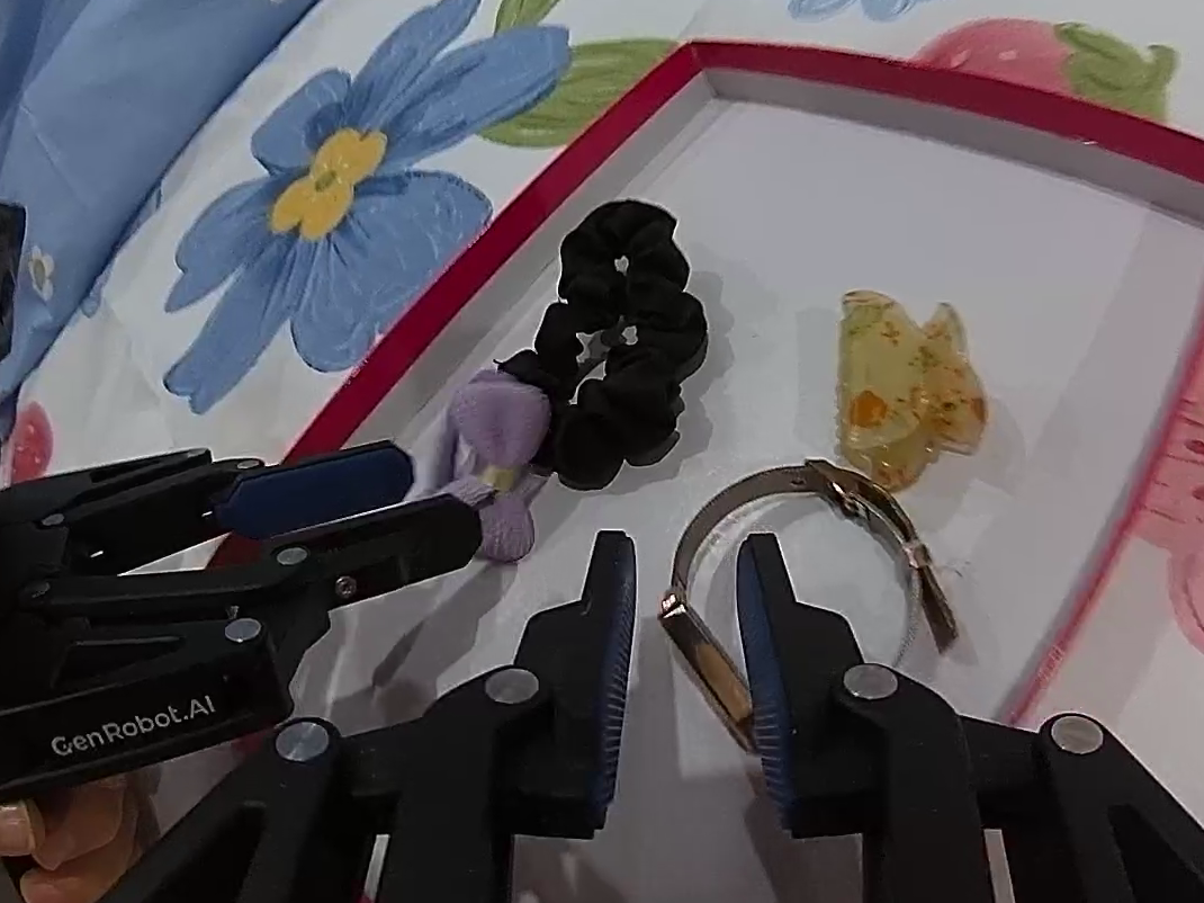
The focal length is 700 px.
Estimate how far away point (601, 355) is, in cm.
19.8
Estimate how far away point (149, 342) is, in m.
0.33
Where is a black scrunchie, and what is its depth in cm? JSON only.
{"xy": [622, 278], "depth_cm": 20.6}
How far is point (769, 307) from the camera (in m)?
0.20
